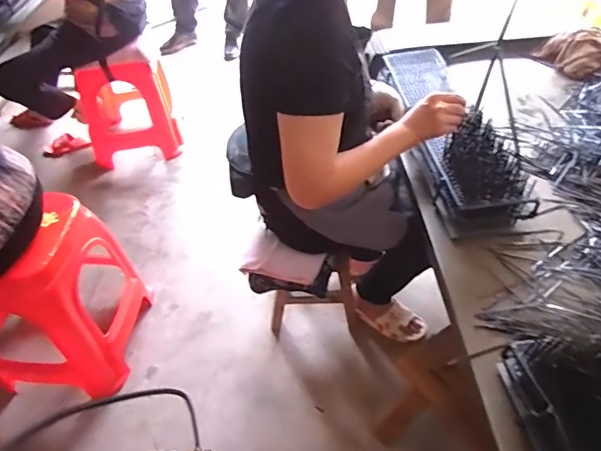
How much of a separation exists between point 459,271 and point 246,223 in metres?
1.011

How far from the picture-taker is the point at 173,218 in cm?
181.5

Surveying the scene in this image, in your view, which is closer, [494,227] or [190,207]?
[494,227]

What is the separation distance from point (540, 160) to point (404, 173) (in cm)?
29.7

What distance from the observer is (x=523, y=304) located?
782mm

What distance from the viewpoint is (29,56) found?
169.5 cm

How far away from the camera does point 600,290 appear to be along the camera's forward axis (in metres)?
0.792

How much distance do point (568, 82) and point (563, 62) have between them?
75 mm

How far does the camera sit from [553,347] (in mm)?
627

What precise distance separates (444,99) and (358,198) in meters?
0.276

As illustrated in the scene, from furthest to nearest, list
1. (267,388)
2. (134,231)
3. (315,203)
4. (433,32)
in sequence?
1. (433,32)
2. (134,231)
3. (267,388)
4. (315,203)

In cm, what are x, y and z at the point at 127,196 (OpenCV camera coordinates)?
(-79.1, -13.3, 197.8)

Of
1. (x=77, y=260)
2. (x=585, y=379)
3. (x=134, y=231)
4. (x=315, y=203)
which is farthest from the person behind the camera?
(x=134, y=231)

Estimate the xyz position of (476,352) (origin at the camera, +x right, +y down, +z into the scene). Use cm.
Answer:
(27.9, 20.3, 73.2)

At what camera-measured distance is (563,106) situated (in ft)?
4.019

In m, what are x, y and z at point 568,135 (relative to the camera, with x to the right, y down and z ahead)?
(0.633, -0.213, 1.108)

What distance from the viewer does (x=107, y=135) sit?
2176 millimetres

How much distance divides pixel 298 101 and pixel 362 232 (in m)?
0.321

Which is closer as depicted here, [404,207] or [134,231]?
[404,207]

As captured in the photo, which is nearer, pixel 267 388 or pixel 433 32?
pixel 267 388

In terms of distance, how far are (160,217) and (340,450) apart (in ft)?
3.710

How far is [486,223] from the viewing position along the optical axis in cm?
90.3

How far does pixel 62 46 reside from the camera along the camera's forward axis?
1682mm
